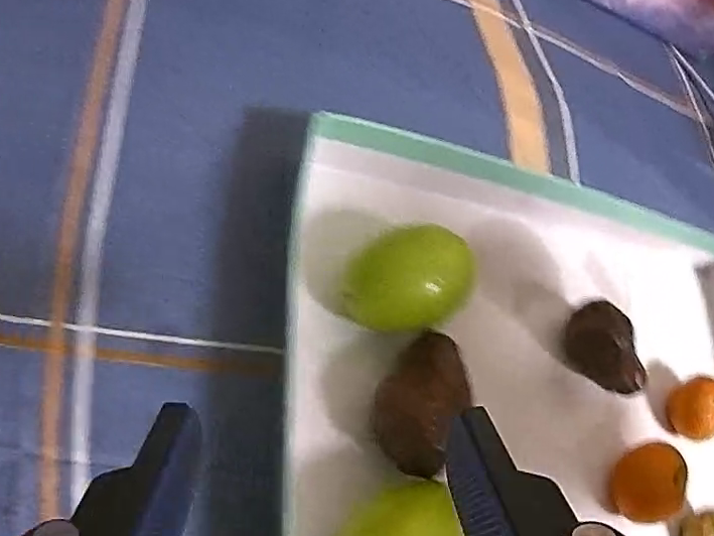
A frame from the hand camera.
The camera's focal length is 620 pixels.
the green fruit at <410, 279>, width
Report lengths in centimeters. Just about 4.9 cm.
